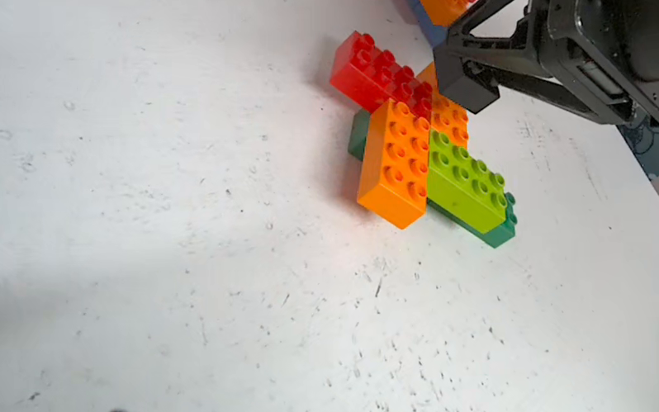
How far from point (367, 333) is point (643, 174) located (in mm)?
515

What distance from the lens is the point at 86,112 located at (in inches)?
9.75

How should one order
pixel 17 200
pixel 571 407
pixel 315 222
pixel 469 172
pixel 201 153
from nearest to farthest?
pixel 17 200
pixel 201 153
pixel 315 222
pixel 469 172
pixel 571 407

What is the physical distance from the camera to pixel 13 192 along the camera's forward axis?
8.64 inches

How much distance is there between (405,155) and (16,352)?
0.183 m

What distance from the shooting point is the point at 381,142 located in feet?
0.981

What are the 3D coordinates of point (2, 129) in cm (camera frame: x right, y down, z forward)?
(-12.0, -2.9, 22.6)

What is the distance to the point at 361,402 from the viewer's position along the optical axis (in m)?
0.266

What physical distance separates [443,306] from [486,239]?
66 millimetres

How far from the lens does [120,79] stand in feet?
0.868

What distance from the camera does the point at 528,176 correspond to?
1.500 ft

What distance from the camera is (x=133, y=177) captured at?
24.8cm

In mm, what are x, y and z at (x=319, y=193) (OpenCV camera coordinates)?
(-4, -8, 308)

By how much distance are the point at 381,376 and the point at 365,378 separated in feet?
0.033

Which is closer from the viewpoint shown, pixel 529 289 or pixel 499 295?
pixel 499 295

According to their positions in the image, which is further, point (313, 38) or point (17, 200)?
point (313, 38)

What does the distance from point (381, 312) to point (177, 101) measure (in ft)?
0.466

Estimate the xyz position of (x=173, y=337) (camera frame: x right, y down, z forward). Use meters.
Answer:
(-0.057, 0.044, 0.230)

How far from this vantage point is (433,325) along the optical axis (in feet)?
1.029

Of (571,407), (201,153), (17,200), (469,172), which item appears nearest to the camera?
(17,200)

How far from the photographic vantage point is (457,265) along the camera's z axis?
349 millimetres

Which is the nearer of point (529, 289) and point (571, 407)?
point (571, 407)

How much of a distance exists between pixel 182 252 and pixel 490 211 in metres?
0.179
